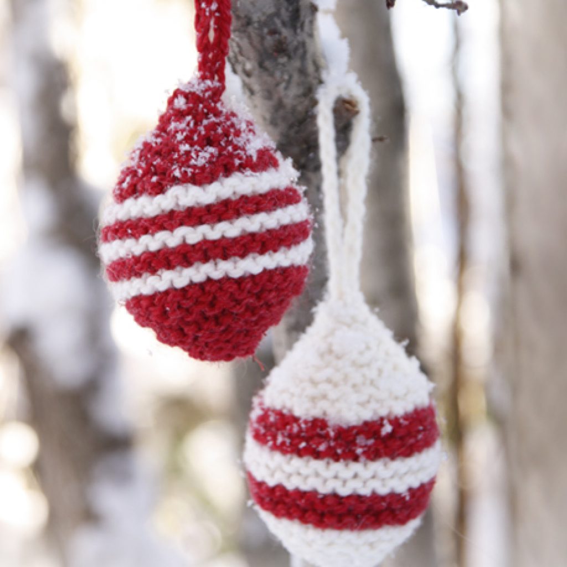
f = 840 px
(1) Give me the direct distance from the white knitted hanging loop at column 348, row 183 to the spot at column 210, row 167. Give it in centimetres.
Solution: Around 6 centimetres, point to point.
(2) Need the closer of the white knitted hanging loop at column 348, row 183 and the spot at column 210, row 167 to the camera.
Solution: It's the spot at column 210, row 167.
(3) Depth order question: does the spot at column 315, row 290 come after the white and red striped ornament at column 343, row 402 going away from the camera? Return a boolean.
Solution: True
